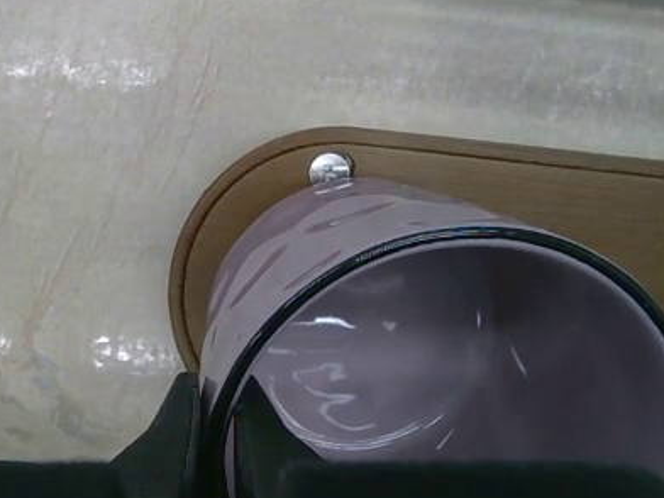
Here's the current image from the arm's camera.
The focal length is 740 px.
Question: distance camera point (x=663, y=60)
Round it. Answer in a sentence.
Answer: I'd say 24 centimeters.

Question: Camera distance of point (x=292, y=187)? Round it. Answer in a sentence.
Answer: It's 21 centimeters away.

Question: Estimate depth: point (x=168, y=0). Round it. Answer in a sentence.
Answer: It's roughly 23 centimeters from the lens.

Question: Give me the depth of point (x=424, y=14). Round it. Tell me briefly.
Answer: Depth: 23 centimeters.

Question: Is the distance from the camera to point (x=583, y=271) greater than the distance to point (x=507, y=143)?
Answer: no

Question: Could you estimate how far point (x=104, y=158) is from the camera? Round it. Tell me briefly.
Answer: Estimated at 23 centimeters.

